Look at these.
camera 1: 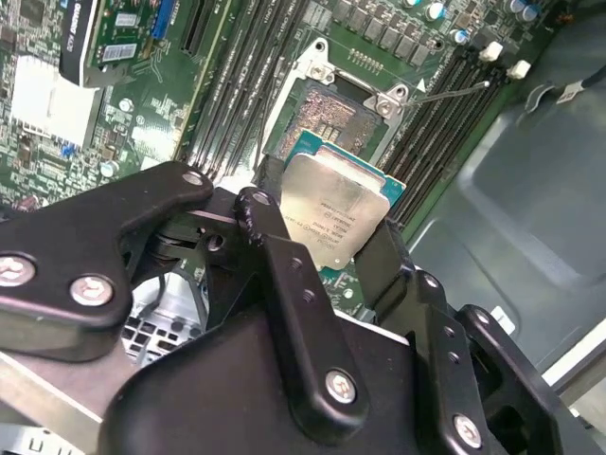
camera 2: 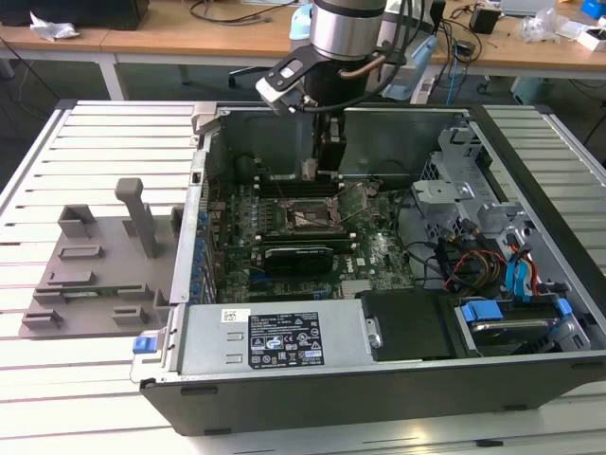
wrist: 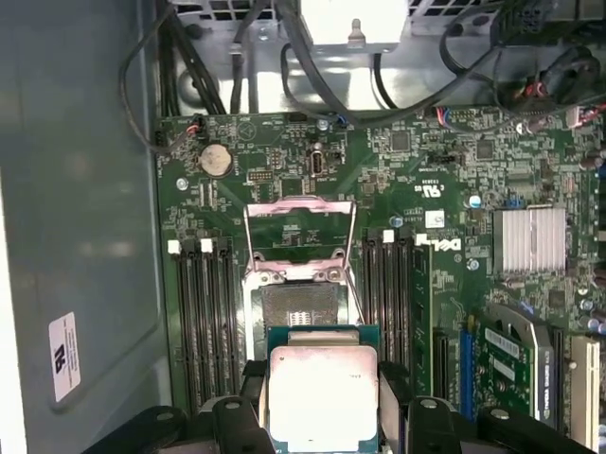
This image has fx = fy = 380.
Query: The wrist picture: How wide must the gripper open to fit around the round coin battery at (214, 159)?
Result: Approx. 2.2 cm
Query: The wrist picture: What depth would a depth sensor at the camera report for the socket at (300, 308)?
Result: Approx. 25.4 cm
